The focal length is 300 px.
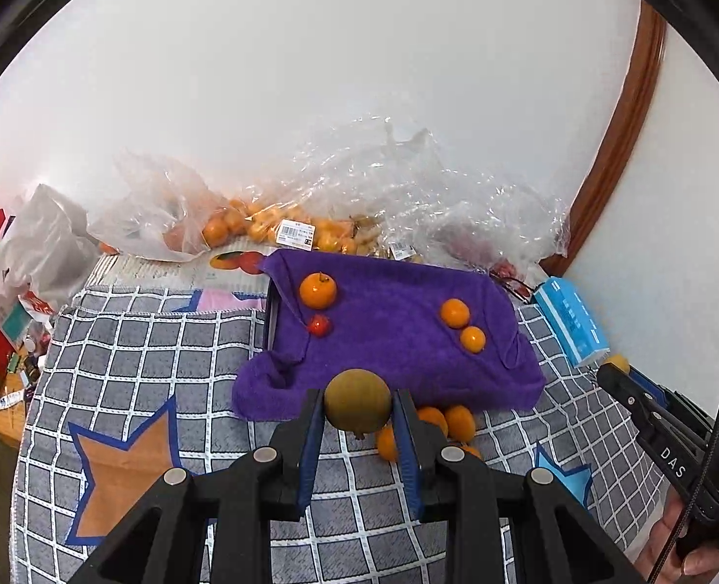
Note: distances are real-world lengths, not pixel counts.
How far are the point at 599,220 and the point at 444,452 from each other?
77.3 cm

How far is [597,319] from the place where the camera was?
1.830ft

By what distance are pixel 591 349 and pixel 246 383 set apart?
0.476m

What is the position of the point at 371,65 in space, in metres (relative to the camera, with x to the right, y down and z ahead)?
(0.018, -0.347, 0.362)

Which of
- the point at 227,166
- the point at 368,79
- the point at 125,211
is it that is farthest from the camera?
the point at 227,166

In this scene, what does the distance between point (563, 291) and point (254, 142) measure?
559 millimetres

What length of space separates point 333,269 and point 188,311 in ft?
0.625

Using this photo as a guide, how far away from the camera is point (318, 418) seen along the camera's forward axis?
99 millimetres

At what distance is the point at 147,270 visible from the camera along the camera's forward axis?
13.41 inches

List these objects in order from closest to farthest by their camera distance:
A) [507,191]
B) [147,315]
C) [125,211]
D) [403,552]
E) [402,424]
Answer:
[402,424]
[403,552]
[125,211]
[147,315]
[507,191]

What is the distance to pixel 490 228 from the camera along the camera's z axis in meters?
0.412

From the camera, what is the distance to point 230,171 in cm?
43.4

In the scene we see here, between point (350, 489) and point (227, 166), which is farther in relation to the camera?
point (227, 166)

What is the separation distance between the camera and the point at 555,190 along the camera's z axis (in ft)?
1.838

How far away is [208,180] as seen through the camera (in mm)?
434

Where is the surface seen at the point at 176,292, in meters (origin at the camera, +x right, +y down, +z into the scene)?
(-0.226, -0.004, 0.323)

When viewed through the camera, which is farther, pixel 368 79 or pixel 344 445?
pixel 368 79

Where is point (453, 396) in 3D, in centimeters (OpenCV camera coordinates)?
(9.3, 10.2, 27.5)

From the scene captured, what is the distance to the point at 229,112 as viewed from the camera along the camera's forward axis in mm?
371

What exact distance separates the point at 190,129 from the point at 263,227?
213 mm

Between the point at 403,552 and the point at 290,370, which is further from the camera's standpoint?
the point at 290,370

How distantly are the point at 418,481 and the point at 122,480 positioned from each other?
257 mm

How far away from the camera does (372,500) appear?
0.211m
